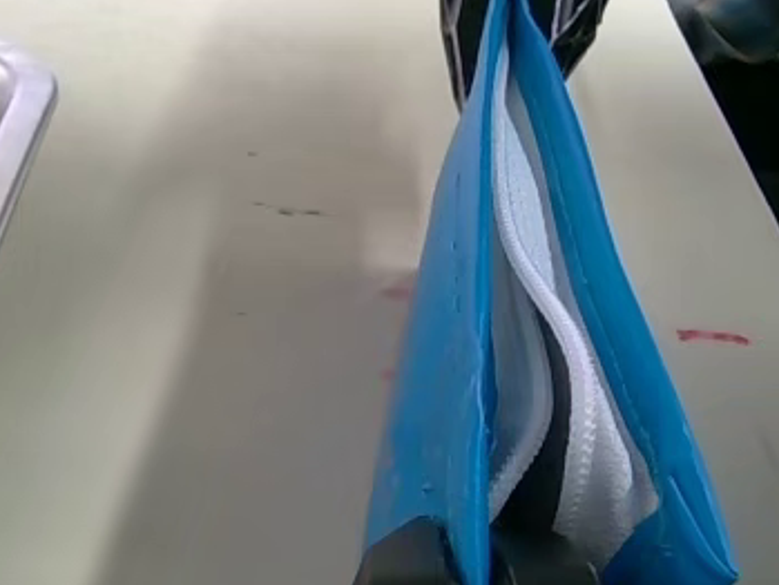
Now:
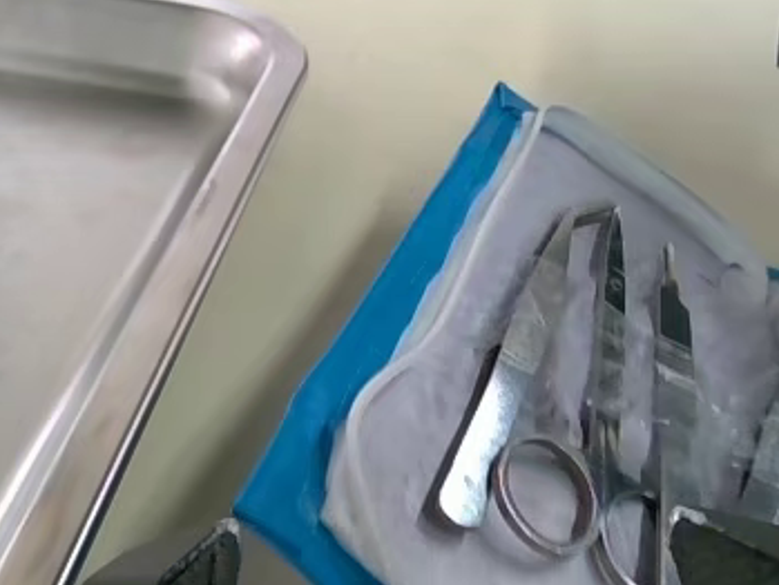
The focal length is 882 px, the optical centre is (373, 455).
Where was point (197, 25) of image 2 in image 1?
out of view
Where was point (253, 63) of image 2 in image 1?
out of view
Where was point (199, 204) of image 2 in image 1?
out of view
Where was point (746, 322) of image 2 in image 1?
hidden
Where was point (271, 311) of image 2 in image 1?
[41, 348]
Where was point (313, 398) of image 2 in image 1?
moved
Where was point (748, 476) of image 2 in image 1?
hidden
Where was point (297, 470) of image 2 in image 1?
moved
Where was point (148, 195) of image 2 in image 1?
out of view
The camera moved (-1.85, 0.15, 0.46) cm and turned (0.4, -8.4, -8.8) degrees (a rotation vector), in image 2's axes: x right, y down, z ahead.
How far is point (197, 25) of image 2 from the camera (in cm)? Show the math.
Same point in image 1: out of view, so can't triangulate
Depth ≈ 29.3 cm
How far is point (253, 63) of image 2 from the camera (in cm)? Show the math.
Same point in image 1: out of view, so can't triangulate
Depth ≈ 28.1 cm
